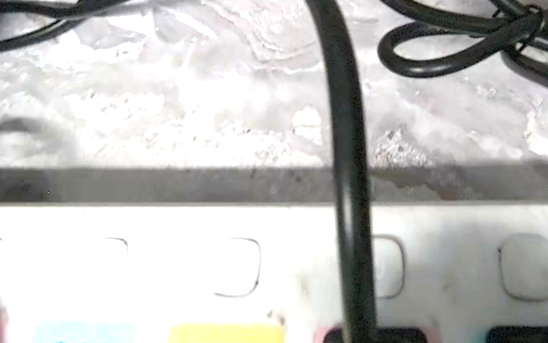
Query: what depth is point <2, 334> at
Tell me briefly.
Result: 14.8 cm from the camera.
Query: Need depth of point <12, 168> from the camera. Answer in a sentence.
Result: I'd say 20.4 cm.
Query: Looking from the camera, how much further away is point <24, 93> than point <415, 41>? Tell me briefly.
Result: 4.8 cm farther.
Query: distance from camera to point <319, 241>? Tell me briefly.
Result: 12.7 cm.
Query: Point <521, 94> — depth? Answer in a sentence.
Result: I'd say 14.8 cm.
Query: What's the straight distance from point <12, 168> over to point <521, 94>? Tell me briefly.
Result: Roughly 20.3 cm in a straight line.
